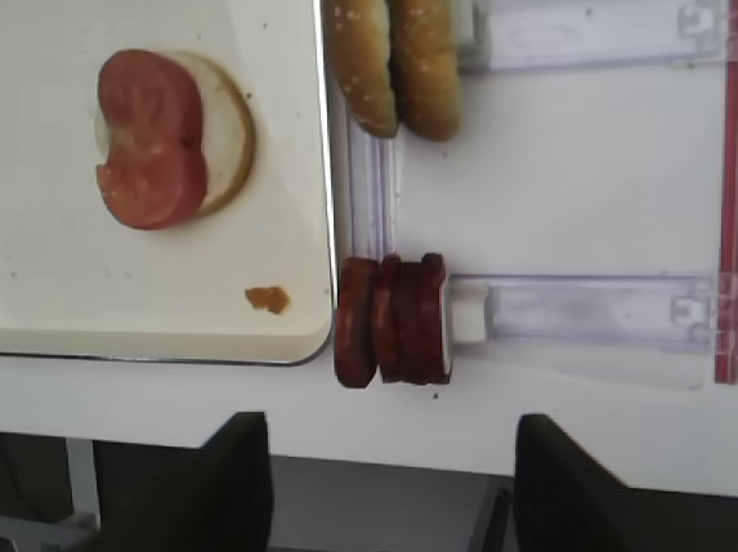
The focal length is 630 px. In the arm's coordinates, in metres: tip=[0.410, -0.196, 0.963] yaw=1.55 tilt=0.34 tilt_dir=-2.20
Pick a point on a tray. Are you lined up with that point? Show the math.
Tray: pixel (74, 283)
Going straight down, the gripper lands at: (503, 269)
Offset right in the picture ≈ -0.250 m
Offset up in the picture ≈ -0.019 m
Picture right, in the arm's axes = (cos(yaw), sin(yaw)) = (cos(1.55), sin(1.55)) = (0.021, 1.000)
Picture up, in the arm's axes = (-sin(yaw), cos(yaw)) = (-1.000, 0.021)
Move = offset right × picture right + offset up × picture up = -0.250 × (0.021, 1.000) + (-0.019) × (-1.000, 0.021) = (0.014, -0.250) m
Goal = tip + move = (0.410, -0.196) + (0.014, -0.250) = (0.424, -0.446) m
Distance to move = √(0.014² + (-0.250)²) = 0.250 m
Lined up (within 0.02 m)? 0.250 ≥ 0.02, so no
